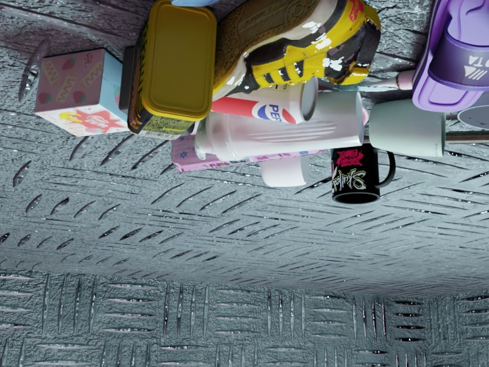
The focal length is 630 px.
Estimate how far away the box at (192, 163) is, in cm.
94.4
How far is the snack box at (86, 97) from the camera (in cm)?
82.0
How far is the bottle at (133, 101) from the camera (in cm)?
83.8
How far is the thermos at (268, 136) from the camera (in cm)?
84.9
